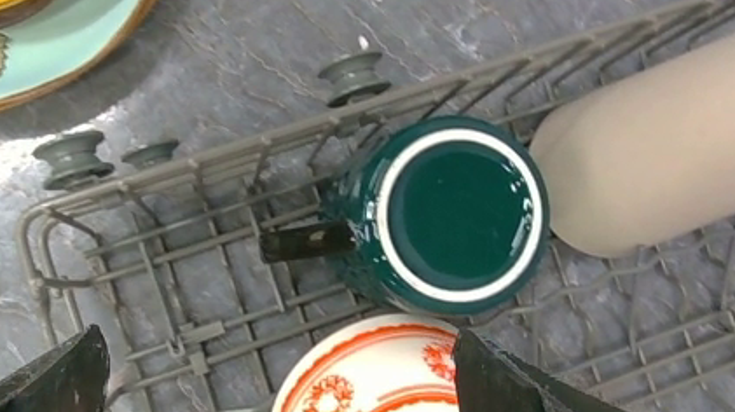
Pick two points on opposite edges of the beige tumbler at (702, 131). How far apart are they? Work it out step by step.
Real size ≈ 6.6 cm
Edge pixels: (674, 60), (734, 211)
Size in the image = sqrt((734 - 674)^2 + (211 - 60)^2) = 162 px
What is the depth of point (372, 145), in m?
0.292
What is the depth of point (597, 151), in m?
0.306
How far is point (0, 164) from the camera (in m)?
0.349
